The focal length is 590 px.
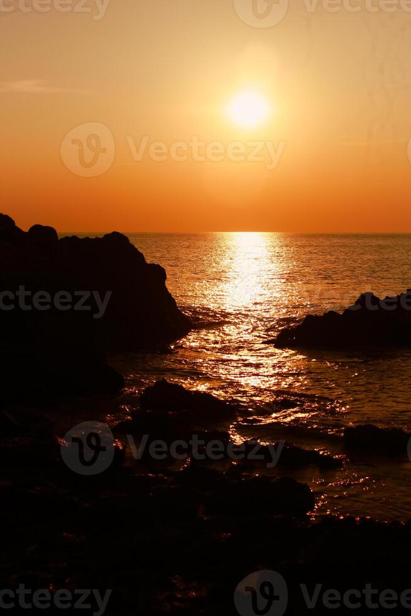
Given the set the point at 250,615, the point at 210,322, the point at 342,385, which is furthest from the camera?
the point at 210,322

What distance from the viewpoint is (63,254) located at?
33.4 meters

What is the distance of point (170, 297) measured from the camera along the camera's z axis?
37875 mm

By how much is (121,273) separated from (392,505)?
2362cm

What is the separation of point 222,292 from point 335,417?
46610 mm

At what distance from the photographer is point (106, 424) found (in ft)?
57.8

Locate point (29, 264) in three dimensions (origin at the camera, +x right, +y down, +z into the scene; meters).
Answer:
(-7.62, -1.89, 25.59)

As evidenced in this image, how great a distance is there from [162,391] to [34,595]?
10.6 m

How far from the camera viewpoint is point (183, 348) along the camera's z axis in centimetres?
3161

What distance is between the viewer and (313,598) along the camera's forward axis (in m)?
8.74

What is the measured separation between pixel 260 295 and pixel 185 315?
24015 mm

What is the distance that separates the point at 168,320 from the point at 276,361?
8.79 meters

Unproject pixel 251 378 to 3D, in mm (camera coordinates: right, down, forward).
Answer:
(1921, 2914, 24609)

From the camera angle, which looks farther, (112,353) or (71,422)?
(112,353)

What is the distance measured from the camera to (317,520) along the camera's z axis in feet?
37.2

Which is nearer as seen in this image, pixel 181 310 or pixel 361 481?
pixel 361 481

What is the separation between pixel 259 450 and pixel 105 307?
1828 cm

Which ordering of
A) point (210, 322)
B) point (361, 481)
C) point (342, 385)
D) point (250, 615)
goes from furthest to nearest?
point (210, 322) → point (342, 385) → point (361, 481) → point (250, 615)

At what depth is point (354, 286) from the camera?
71312mm

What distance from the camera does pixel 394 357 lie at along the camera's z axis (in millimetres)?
29016

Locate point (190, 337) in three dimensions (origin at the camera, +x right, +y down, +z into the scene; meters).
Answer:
(-0.88, 1.77, 35.12)

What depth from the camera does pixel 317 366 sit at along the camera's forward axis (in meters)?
27.1

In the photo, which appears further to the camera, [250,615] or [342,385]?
[342,385]
